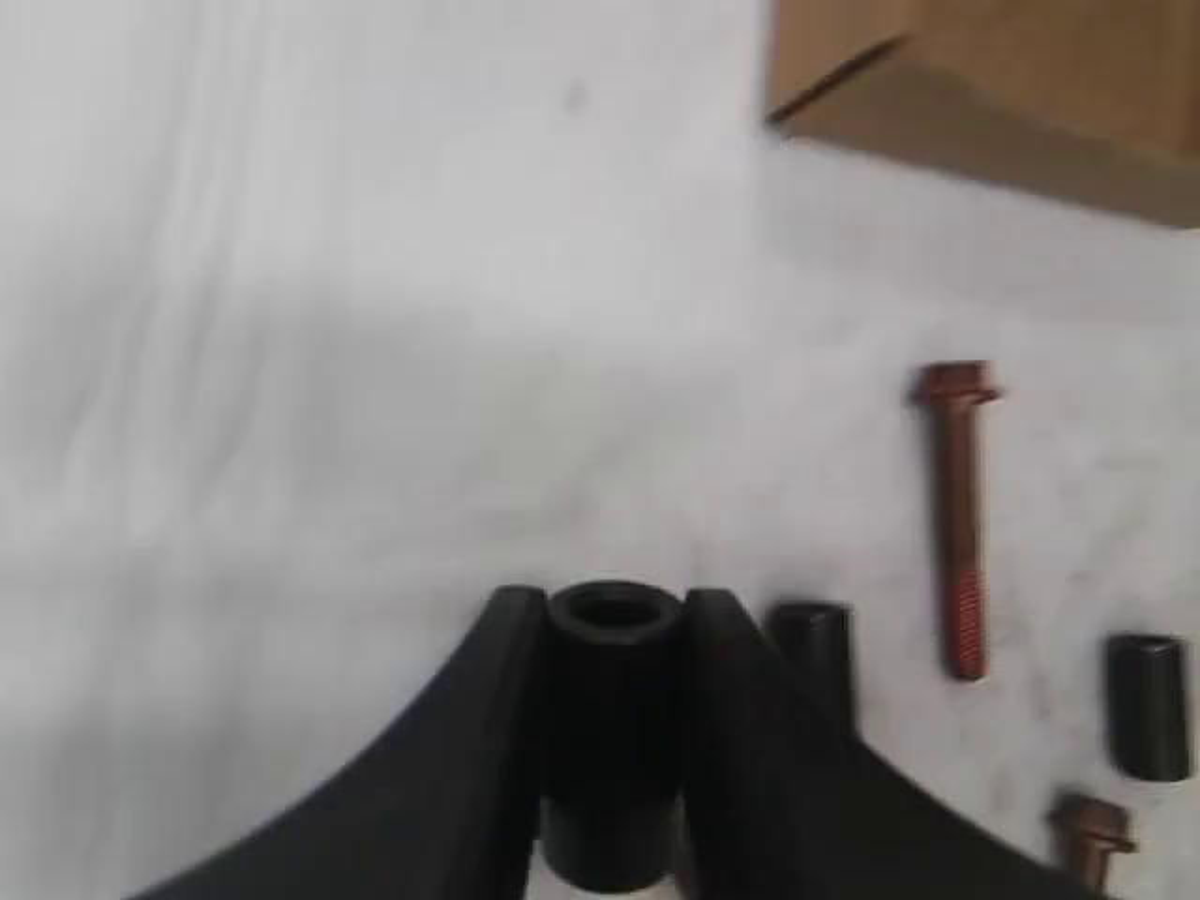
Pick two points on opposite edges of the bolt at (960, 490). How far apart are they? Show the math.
True span ~ 7.5 cm
Edges: (960, 362), (960, 679)
Span in pixels = 679 - 362 = 317 px
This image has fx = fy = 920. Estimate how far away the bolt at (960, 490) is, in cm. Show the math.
Distance = focal length * true span / span in pixels = 920 * 7.5 / 317 = 21.8 cm
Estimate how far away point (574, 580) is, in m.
0.189
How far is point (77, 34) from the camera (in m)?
0.154
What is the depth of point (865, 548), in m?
0.219
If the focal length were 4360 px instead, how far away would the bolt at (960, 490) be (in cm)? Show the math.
Distance = focal length * true span / span in pixels = 4360 * 7.5 / 317 = 103.2 cm
